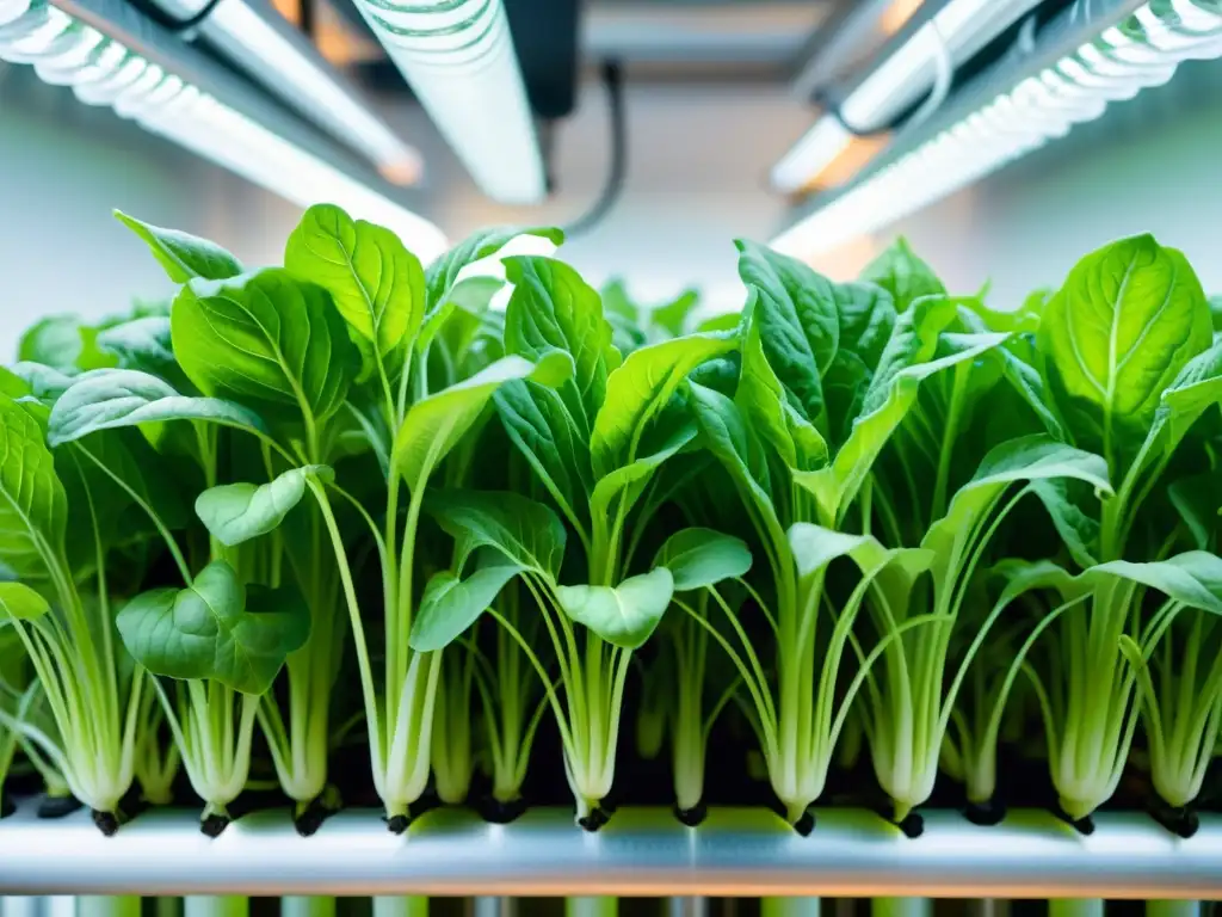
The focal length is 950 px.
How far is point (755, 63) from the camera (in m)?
1.00
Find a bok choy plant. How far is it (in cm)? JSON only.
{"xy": [813, 487], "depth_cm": 31.7}
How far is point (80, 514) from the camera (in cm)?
35.0
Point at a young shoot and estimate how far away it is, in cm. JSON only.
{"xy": [691, 648], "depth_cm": 36.5}
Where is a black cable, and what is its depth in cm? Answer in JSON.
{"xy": [616, 154], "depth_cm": 103.4}
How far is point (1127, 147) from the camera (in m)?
0.73
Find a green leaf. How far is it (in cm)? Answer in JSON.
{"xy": [892, 398], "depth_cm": 29.7}
